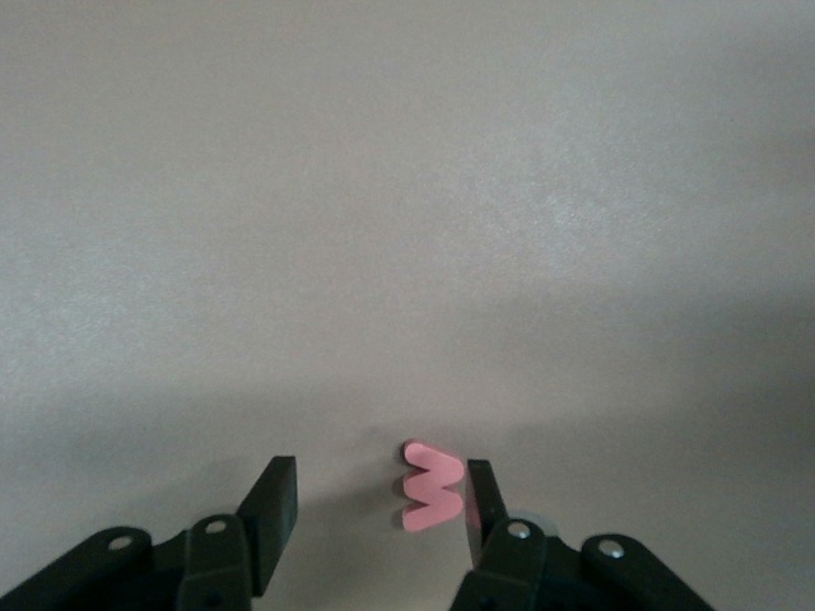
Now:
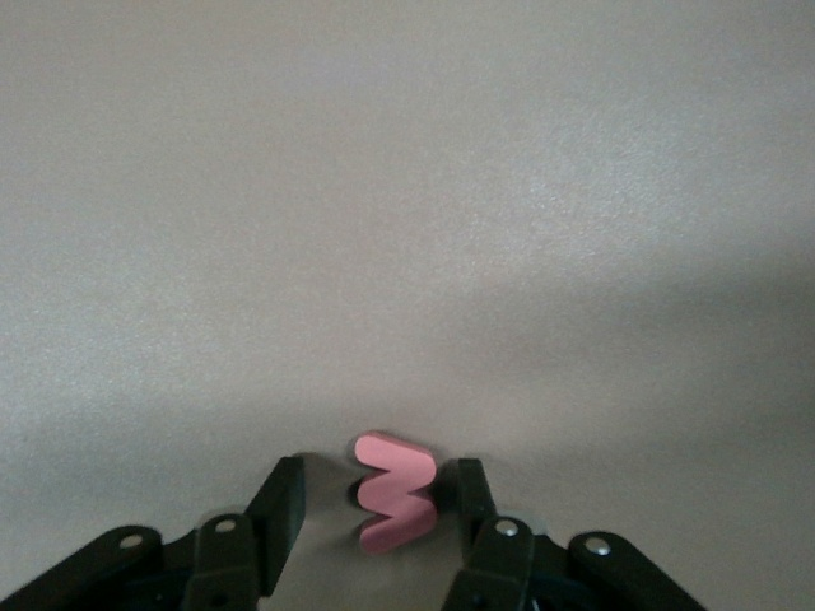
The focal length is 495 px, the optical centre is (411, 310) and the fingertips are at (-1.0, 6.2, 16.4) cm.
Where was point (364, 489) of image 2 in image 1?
[408, 483]
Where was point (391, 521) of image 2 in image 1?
[428, 508]
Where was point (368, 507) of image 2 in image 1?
[410, 496]
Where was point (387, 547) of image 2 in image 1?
[423, 527]
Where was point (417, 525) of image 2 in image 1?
[448, 512]
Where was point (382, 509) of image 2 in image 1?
[421, 498]
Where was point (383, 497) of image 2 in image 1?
[422, 489]
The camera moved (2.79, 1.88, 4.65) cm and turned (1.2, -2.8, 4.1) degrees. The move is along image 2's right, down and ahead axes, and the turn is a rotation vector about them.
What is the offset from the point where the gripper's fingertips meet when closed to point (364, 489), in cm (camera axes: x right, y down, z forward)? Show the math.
Match in image 1: (408, 483)
Lens distortion: small
Without the rotation = (408, 483) rotated by (-1.2, 2.8, -4.1) degrees = (445, 494)
Disparity in x = 445 - 364 = 81 px
Pixels from centre = 445 - 411 = 34 px
Depth = (focal length * move right - pixels from centre * move ahead) / disparity = (495 * 2.79 - 34 * 4.65) / 81 = (1381.05 - 158.1) / 81 = 1222.95 / 81 = 15.1 cm
Right of the camera = (x - centre x) * depth / focal length = (364 - 411) * 15.1 / 495 = -1.4 cm
Down from the camera = (y - centre y) * depth / focal length = (489 - 310) * 15.1 / 495 = 5.5 cm
From the fingertips = (right, down, depth) - fingertips = (-1.4, 5.5, 15.1) - (-1.0, 6.2, 16.4) = (-0.4, -0.7, -1.3) cm
If I closed now, would that point be between the fingertips? yes
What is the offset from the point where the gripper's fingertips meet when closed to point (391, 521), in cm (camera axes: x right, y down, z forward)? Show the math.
Match in image 1: (428, 508)
Lens distortion: small
Without the rotation = (428, 508) rotated by (-1.2, 2.8, -4.1) degrees = (467, 518)
Disparity in x = 467 - 391 = 76 px
Pixels from centre = 467 - 411 = 56 px
Depth = (focal length * move right - pixels from centre * move ahead) / disparity = (495 * 2.79 - 56 * 4.65) / 76 = (1381.05 - 260.4) / 76 = 1120.65 / 76 = 14.7 cm
Right of the camera = (x - centre x) * depth / focal length = (391 - 411) * 14.7 / 495 = -0.6 cm
Down from the camera = (y - centre y) * depth / focal length = (521 - 310) * 14.7 / 495 = 6.3 cm
From the fingertips = (right, down, depth) - fingertips = (-0.6, 6.3, 14.7) - (-1.0, 6.2, 16.4) = (0.4, 0.1, -1.7) cm
If I closed now, would that point be between the fingertips? yes
